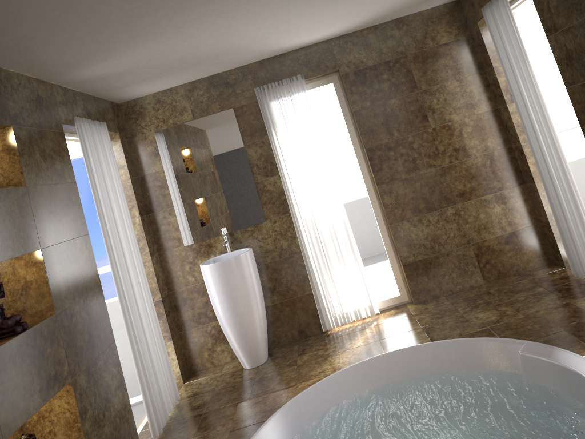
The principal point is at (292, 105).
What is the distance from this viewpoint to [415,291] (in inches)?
171

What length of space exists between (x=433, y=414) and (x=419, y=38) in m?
3.08

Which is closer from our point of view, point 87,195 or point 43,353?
point 43,353

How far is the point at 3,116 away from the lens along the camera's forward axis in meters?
2.76

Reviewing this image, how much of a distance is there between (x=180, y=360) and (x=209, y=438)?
49.0 inches

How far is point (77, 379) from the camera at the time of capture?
270 centimetres

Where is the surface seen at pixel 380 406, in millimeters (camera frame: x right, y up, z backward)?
(475, -1626, -2675)

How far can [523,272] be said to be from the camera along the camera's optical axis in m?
4.31

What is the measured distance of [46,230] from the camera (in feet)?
9.31

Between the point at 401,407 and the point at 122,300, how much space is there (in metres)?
1.93

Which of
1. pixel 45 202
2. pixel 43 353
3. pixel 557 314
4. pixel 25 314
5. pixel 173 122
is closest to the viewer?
pixel 43 353

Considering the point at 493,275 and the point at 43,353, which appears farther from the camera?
the point at 493,275

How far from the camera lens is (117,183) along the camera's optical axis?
3.93 meters

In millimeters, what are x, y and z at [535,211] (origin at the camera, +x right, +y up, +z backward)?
(2148, -933, -4373)

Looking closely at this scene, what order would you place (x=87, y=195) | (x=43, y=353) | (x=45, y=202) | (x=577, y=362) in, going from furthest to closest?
(x=87, y=195) → (x=45, y=202) → (x=43, y=353) → (x=577, y=362)

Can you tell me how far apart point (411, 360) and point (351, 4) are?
2445 millimetres

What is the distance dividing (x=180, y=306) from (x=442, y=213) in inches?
97.5

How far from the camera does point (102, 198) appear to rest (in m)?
3.58

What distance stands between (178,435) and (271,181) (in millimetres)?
2017

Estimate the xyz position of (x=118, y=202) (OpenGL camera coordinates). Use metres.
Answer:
(-1.35, -0.75, -3.84)

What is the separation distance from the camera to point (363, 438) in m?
2.44

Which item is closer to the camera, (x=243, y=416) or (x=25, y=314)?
(x=25, y=314)

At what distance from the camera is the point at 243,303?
3.98 m
